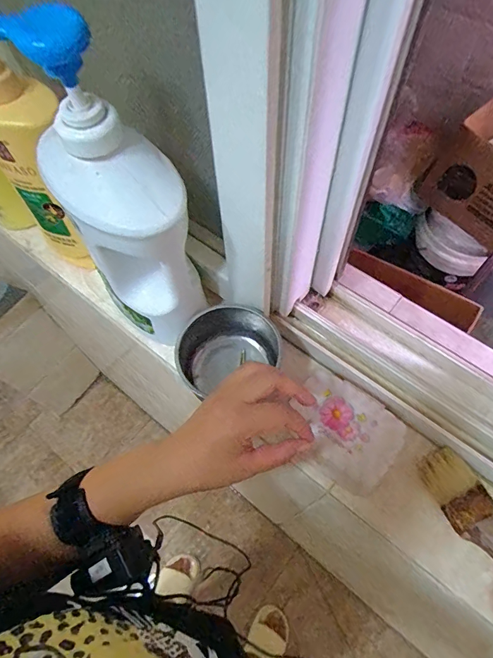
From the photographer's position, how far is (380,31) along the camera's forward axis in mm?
234

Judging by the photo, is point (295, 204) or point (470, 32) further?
point (470, 32)

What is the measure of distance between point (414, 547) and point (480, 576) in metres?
0.062

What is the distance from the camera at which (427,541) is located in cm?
35.6

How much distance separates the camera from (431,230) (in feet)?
4.013

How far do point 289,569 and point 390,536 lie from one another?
880mm

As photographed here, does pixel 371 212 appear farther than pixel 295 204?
Yes

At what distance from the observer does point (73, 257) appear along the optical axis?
19.46 inches

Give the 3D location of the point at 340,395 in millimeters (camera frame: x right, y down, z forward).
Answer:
(91, 65, 379)

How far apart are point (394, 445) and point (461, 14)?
112.7cm

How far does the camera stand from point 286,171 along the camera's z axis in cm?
28.1

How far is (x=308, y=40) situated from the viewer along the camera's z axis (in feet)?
0.709

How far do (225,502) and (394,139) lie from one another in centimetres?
116.5

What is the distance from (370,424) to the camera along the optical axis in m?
0.362

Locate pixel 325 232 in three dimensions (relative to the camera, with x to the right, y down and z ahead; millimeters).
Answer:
(74, -89, 375)

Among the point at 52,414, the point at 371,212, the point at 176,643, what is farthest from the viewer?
the point at 52,414

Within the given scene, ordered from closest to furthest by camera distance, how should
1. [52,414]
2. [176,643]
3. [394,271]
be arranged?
[176,643] → [394,271] → [52,414]

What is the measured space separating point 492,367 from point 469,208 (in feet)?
3.025

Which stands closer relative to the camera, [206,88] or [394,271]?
[206,88]

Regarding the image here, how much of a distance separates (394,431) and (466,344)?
0.161m

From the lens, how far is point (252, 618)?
3.428 ft

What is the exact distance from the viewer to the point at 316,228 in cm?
36.7

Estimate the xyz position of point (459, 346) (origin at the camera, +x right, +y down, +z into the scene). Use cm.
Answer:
(24.2, 2.1, 45.0)
